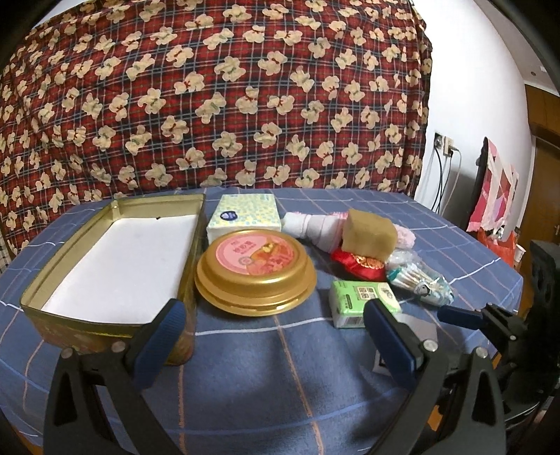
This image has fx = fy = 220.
Q1. Does the round gold lid near (x=256, y=271) lie farther from the camera than the red bear-print quilt near (x=217, y=95)? True or false?
A1. false

Q2. Does the blue checked cloth near (x=245, y=378) lie farther from the camera than the rolled white towel near (x=312, y=228)? True or false?
A2. false

Q3. Does the open gold tin box near (x=116, y=252) lie farther from the camera than the wall socket near (x=445, y=147)? True or false?
A3. false

Q4. Does the spot at pixel (x=386, y=342) lie farther from the camera than the boxed tissue pack near (x=245, y=217)? True or false?
A4. false

